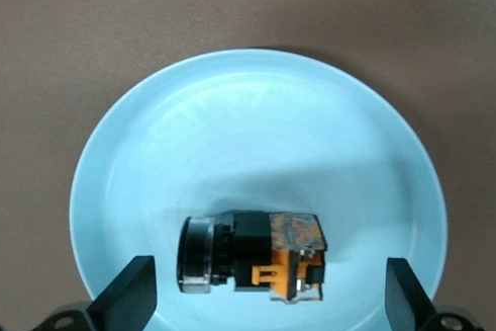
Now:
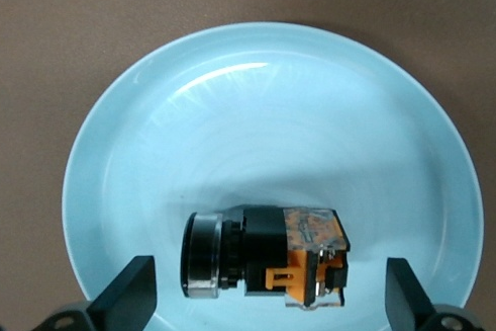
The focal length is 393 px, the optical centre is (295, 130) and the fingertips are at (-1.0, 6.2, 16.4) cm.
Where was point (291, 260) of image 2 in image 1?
[275, 259]
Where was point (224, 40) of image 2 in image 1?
[217, 64]
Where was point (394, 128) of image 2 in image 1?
[368, 141]
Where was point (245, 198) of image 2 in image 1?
[236, 204]
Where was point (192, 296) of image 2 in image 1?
[187, 291]
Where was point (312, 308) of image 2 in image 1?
[294, 302]
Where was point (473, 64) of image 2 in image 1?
[438, 84]
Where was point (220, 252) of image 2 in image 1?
[212, 252]
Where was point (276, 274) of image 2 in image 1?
[262, 271]
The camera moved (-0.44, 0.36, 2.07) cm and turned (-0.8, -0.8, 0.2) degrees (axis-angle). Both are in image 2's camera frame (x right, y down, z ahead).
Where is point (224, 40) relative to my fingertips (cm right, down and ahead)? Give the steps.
Match in image 1: (217, 64)
Lens distortion: small
Without the rotation = (217, 64) rotated by (0.8, 0.8, -0.2) degrees = (222, 59)
Parallax in y = 59 - 40 = 19 px
Pixels from centre = 59 - 130 = -71 px
Depth = (focal length * move down - pixels from centre * move ahead) / parallax = (393 * 0.36 - (-71) * 2.07) / 19 = (141.48 - (-146.97)) / 19 = 288.45 / 19 = 15.2 cm
Right of the camera = (x - centre x) * depth / focal length = (224 - 295) * 15.2 / 393 = -2.7 cm
Down from the camera = (y - centre y) * depth / focal length = (40 - 130) * 15.2 / 393 = -3.5 cm
Offset = (right, down, depth) - fingertips = (-2.7, -3.5, 15.2) - (-1.0, 6.2, 16.4) = (-1.7, -9.7, -1.2) cm
Would the fingertips close on that exact spot? no
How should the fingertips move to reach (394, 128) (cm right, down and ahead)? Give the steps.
Match in image 1: (368, 141)
Lens distortion: small
Without the rotation = (368, 141) rotated by (0.8, 0.8, -0.2) degrees = (374, 135)
Parallax in x = 374 - 394 = -20 px
Pixels from centre = 374 - 295 = 79 px
Depth = (focal length * move right - pixels from centre * move ahead) / parallax = (393 * (-0.44) - 79 * 2.07) / (-20) = (-172.92 - 163.53) / (-20) = -336.45 / (-20) = 16.8 cm
Right of the camera = (x - centre x) * depth / focal length = (394 - 295) * 16.8 / 393 = 4.2 cm
Down from the camera = (y - centre y) * depth / focal length = (128 - 130) * 16.8 / 393 = -0.1 cm
Offset = (right, down, depth) - fingertips = (4.2, -0.1, 16.8) - (-1.0, 6.2, 16.4) = (5.2, -6.3, 0.4) cm
Would the fingertips close on that exact spot? no
